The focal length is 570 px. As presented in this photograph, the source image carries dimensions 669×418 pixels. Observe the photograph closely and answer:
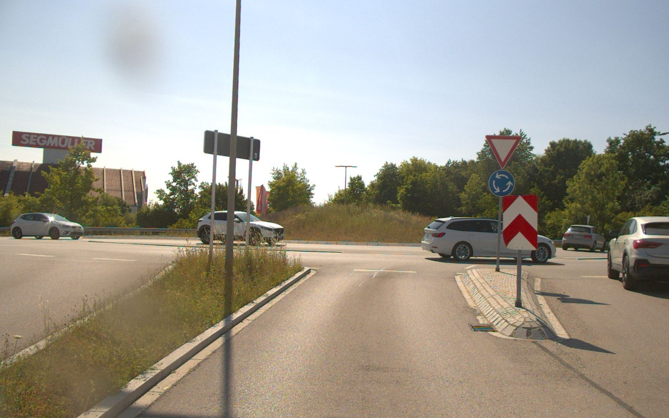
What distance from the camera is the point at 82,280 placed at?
454 inches

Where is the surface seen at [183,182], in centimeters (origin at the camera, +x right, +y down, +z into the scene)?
(-1913, -322, 7301)

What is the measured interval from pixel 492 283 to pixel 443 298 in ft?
4.37

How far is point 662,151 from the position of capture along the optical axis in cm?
6793

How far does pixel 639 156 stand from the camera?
2751 inches

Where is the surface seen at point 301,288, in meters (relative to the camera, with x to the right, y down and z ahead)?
(-0.64, 1.46, 11.12)

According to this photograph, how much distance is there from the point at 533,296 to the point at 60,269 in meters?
10.5

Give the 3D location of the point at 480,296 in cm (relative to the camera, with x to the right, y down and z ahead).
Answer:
(257, 147, 1012)

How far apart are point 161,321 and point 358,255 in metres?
13.4

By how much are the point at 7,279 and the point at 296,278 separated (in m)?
5.80

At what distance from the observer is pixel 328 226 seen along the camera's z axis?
37.4m

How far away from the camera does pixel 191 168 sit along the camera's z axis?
74.7m

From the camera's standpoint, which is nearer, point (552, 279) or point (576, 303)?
point (576, 303)

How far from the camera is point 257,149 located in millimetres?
13980

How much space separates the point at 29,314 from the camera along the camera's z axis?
8.14 m

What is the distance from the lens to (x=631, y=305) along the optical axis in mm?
9706

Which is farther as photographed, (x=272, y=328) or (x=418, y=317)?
(x=418, y=317)

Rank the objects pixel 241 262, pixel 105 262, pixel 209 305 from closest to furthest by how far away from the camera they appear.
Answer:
pixel 209 305
pixel 241 262
pixel 105 262

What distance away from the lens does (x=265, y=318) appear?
26.2 ft

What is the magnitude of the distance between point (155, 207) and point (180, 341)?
66815mm

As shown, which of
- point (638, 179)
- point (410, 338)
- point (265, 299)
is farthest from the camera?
point (638, 179)

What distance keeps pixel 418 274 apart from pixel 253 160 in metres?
4.80

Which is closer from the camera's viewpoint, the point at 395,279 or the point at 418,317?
the point at 418,317
